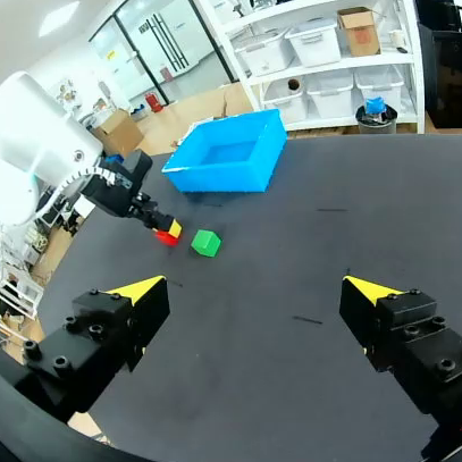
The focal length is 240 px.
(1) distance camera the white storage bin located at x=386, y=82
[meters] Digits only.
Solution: 1.251
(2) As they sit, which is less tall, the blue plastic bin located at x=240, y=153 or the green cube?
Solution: green cube
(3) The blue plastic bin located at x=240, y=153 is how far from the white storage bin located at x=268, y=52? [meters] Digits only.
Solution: 1.046
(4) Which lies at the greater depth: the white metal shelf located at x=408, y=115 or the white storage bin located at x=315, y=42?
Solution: white metal shelf
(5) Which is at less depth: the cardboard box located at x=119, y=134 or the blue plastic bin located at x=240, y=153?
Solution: blue plastic bin
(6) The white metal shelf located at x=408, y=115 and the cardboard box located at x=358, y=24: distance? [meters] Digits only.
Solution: 0.650
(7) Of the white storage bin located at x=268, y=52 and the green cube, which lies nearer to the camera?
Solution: green cube
